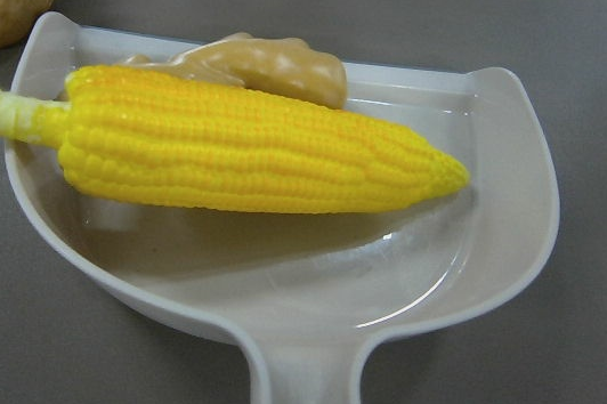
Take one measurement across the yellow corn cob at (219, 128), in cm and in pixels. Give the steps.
Real size ≈ 4.8 cm
Opposite edges: (209, 206), (226, 85)
Size in the image = √((226 - 209)² + (206 - 85)²) = 122 px
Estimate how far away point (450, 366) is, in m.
0.231
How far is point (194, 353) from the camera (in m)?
0.219
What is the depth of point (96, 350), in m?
0.215
